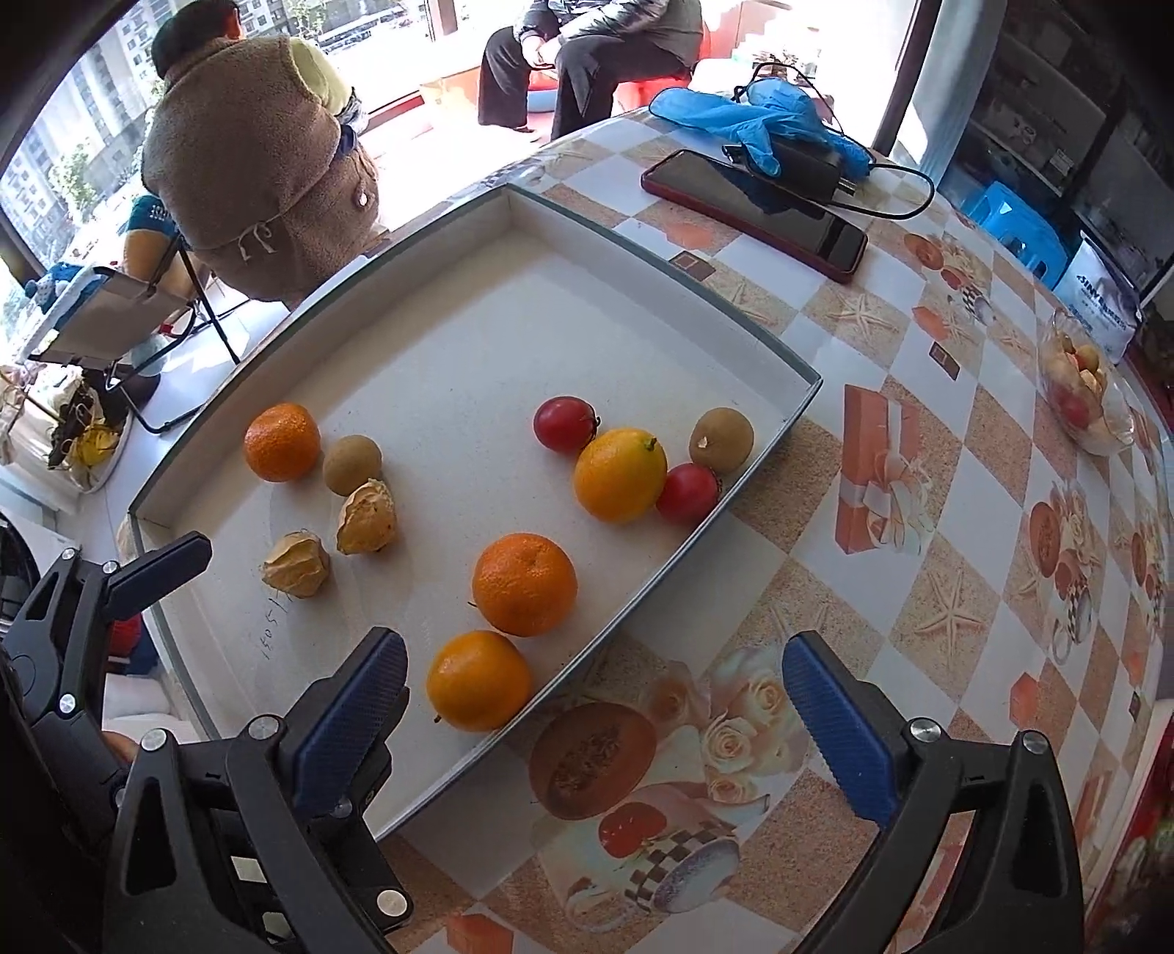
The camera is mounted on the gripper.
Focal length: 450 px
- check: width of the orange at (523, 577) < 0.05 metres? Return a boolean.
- True
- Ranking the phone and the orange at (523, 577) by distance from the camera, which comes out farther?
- The phone
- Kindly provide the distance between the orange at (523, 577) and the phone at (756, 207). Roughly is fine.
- ~0.28 metres
